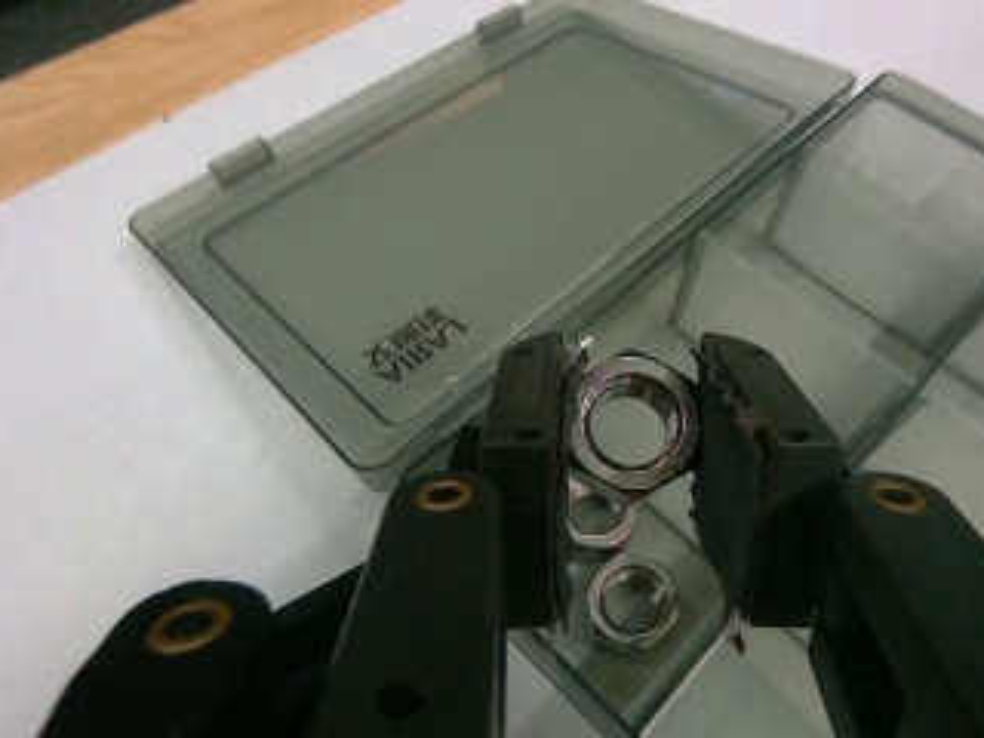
Judging by the image, how wide do you think the shiny steel hex nut near (634, 573) is? (in millimetres) Just the number.

21

